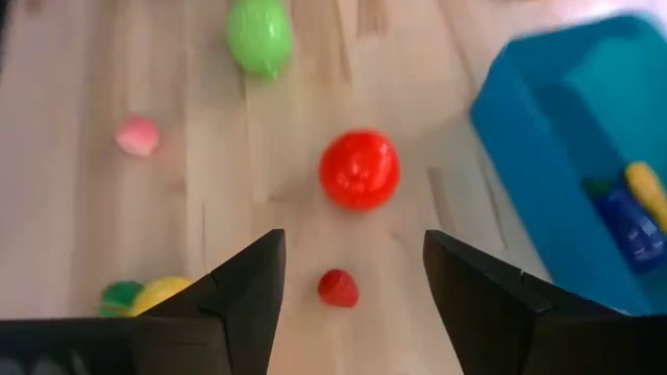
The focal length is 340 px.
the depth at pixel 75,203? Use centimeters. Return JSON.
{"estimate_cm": 23.0}
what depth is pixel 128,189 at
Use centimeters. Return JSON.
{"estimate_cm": 23.6}
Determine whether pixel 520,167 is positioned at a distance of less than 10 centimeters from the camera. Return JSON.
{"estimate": false}
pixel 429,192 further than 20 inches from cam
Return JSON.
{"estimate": false}
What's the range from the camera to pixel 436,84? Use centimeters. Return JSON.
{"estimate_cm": 28.3}
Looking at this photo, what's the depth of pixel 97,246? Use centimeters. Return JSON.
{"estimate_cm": 22.2}
